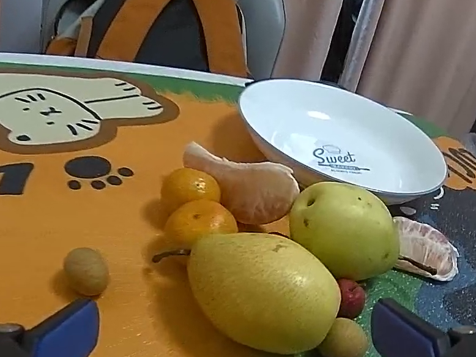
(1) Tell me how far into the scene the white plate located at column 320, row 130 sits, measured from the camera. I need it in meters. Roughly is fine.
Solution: 0.47 meters.
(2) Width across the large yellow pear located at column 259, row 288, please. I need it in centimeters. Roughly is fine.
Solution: 8 centimeters.
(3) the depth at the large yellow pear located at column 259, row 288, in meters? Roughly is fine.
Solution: 0.22 meters.
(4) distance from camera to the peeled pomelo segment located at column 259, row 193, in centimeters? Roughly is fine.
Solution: 30 centimeters.
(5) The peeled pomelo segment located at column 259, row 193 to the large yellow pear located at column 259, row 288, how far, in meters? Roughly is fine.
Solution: 0.10 meters.
